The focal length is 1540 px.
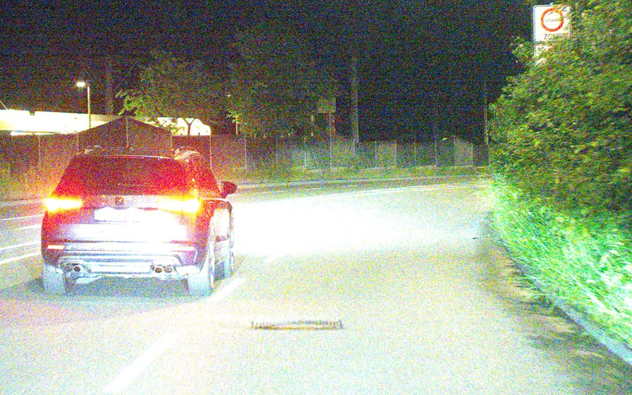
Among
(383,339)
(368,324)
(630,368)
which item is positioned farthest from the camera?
(368,324)

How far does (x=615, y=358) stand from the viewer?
11.7 metres

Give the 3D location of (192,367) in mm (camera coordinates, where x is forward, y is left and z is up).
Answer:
(11273, 902, -1237)

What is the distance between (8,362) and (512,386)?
373 cm

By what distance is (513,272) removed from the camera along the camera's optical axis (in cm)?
2046

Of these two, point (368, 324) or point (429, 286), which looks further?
point (429, 286)

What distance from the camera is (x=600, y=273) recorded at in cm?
1362

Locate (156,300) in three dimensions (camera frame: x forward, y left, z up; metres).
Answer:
(16.23, 1.68, -1.08)

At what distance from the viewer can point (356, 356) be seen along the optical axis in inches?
468

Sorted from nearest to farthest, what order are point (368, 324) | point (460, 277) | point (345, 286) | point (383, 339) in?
1. point (383, 339)
2. point (368, 324)
3. point (345, 286)
4. point (460, 277)

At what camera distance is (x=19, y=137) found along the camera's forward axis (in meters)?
49.2

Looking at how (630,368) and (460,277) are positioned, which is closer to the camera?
(630,368)

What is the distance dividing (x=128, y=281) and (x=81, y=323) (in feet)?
4.17

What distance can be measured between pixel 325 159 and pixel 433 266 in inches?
2292

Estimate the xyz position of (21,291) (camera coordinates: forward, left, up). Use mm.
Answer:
(17309, 3324, -1054)

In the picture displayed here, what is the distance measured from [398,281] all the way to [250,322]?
16.4 feet

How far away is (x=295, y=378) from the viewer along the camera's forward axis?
1073cm

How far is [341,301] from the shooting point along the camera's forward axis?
16.4 m

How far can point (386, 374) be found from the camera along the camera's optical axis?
1091 centimetres

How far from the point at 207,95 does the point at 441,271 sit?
4734 cm

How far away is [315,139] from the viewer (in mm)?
76078

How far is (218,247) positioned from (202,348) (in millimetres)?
3493

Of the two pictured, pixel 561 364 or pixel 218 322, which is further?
pixel 218 322
